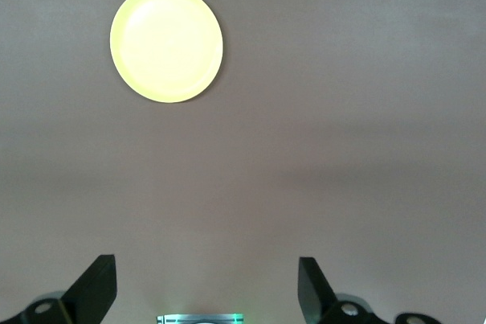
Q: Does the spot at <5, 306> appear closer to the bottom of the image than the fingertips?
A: Yep.
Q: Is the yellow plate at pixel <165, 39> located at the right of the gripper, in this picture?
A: Nope.
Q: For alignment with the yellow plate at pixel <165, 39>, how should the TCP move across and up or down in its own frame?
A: 9.5 cm to the left; 20.4 cm up.
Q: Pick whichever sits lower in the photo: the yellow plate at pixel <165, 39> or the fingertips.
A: The fingertips.
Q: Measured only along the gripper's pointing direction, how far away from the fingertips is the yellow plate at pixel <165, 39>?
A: Approx. 38.4 cm.
